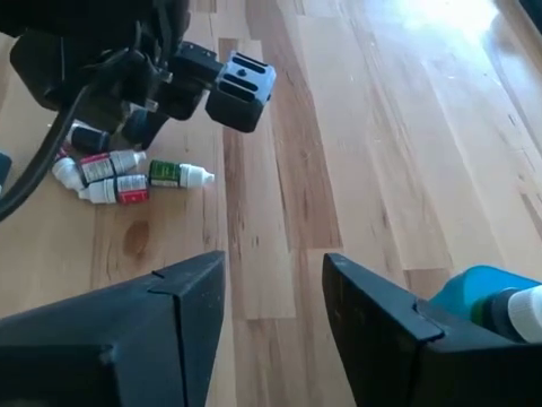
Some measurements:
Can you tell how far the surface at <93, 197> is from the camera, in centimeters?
That's 25.5 centimeters.
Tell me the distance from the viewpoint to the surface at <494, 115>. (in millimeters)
The depth is 399 millimeters.
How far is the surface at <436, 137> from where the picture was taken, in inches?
Roughly 14.5 inches from the viewpoint.
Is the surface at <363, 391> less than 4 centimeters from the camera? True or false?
false
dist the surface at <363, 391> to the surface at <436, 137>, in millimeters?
Approximately 335 millimeters.
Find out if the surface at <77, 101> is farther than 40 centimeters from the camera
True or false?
false
